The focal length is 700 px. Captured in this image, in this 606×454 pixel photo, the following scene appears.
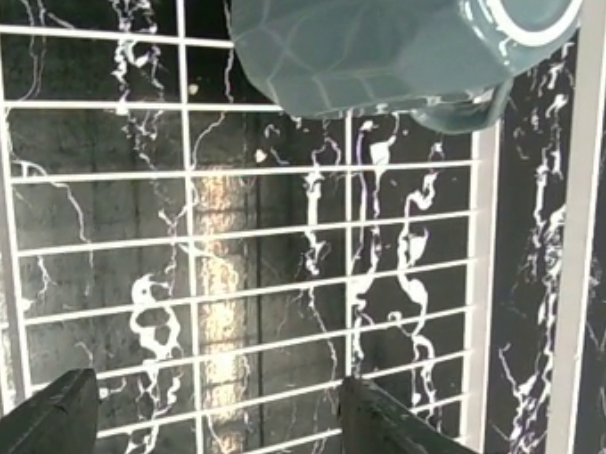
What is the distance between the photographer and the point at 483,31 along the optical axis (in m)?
0.21

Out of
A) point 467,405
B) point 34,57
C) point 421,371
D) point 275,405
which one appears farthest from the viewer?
point 421,371

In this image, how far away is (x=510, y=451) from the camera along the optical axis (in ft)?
1.67

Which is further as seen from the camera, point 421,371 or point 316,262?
point 421,371

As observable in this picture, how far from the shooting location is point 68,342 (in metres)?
0.31

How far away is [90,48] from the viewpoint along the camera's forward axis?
300 millimetres

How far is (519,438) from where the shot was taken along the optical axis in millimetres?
514

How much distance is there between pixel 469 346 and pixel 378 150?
0.12 metres

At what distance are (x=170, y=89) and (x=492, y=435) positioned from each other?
33.5 cm

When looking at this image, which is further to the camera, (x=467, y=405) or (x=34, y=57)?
(x=467, y=405)

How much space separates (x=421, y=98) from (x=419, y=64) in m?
0.02

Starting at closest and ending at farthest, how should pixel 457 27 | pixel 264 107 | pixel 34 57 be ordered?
1. pixel 457 27
2. pixel 34 57
3. pixel 264 107

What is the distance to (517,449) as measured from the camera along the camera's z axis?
514 millimetres

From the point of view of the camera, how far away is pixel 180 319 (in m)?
0.34

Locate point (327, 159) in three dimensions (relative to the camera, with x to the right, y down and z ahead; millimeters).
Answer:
(12, -36, 382)

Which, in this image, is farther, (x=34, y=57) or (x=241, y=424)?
(x=241, y=424)

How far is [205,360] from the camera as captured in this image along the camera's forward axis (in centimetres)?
34.9

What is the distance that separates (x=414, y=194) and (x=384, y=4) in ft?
0.69

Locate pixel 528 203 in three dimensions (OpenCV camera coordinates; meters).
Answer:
(0.150, -0.014, 0.486)

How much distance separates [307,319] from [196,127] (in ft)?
0.41

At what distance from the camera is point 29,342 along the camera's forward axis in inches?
11.60

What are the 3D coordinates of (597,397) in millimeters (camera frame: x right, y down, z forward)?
(234, 137, 567)

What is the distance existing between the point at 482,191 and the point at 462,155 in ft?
0.22
